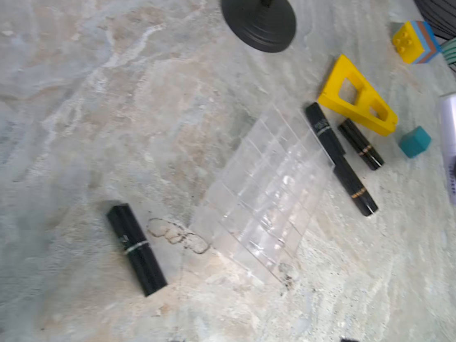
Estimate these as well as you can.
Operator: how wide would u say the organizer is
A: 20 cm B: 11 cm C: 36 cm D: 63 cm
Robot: B: 11 cm
